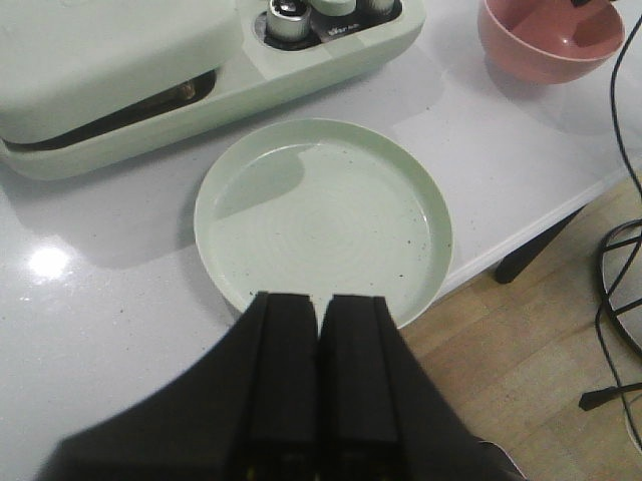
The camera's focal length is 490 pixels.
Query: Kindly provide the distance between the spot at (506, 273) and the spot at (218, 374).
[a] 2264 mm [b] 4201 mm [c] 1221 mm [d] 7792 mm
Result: c
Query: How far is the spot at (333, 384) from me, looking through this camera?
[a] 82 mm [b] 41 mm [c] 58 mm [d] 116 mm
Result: a
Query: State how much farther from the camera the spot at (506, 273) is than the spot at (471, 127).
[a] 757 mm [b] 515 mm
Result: a
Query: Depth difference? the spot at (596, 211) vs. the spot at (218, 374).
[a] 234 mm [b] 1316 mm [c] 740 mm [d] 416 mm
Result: b
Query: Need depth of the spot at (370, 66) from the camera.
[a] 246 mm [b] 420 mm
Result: b
